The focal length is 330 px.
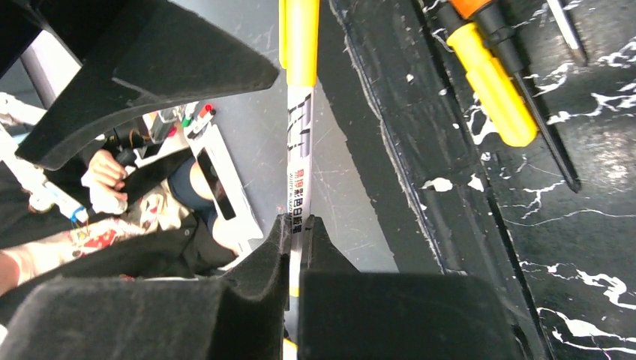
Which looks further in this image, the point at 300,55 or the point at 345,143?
the point at 345,143

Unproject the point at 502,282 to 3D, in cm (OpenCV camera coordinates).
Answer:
(14.6, 7.9, 25.7)

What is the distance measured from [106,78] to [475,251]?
275 mm

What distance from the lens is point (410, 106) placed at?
10.35 inches

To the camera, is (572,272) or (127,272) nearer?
(572,272)

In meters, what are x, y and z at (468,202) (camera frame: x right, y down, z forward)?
(0.119, 0.015, 0.256)

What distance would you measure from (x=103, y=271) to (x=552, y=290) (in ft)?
2.876

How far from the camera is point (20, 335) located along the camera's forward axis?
0.030m

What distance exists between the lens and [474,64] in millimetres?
199

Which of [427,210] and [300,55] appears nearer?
[300,55]

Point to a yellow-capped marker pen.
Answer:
(298, 121)

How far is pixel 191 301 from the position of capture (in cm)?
3.2

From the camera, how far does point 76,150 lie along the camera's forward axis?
5.97 inches

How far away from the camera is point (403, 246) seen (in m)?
0.324

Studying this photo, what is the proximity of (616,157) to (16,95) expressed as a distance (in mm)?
2288

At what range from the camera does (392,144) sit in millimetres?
289

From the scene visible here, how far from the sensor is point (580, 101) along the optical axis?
0.179 metres

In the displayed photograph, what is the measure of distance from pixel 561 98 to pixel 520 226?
9.1cm
